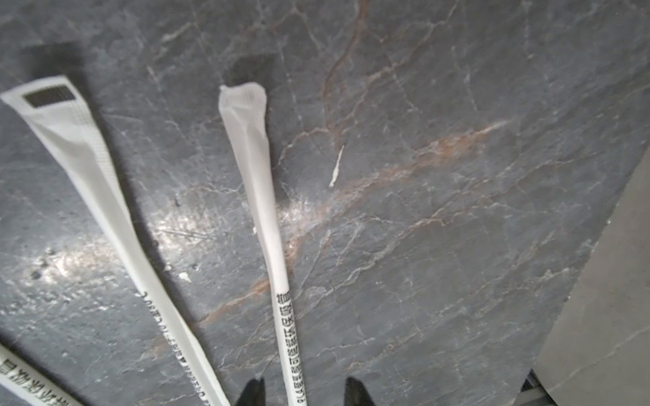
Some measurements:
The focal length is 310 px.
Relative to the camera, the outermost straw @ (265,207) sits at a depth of 112 mm.
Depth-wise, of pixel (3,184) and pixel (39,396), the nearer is pixel (3,184).
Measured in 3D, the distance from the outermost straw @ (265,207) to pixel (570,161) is 139 mm.
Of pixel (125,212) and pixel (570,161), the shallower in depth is pixel (125,212).
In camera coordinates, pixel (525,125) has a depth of 130 mm.
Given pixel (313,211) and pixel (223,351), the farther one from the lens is pixel (223,351).
